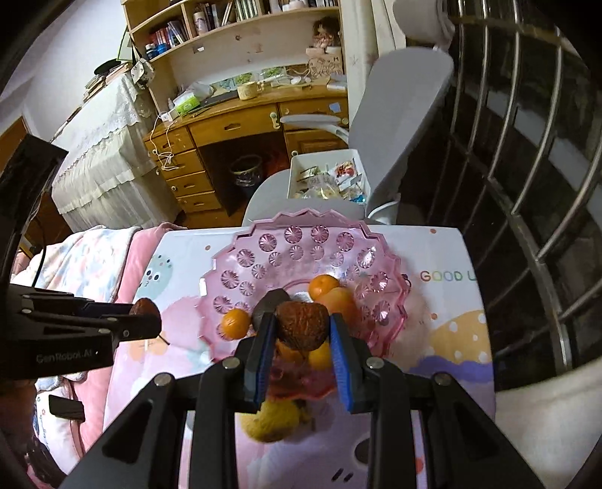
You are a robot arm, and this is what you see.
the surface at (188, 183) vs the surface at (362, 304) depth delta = 94 cm.
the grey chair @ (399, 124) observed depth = 39 cm.
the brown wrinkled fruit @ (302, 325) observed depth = 11 cm.
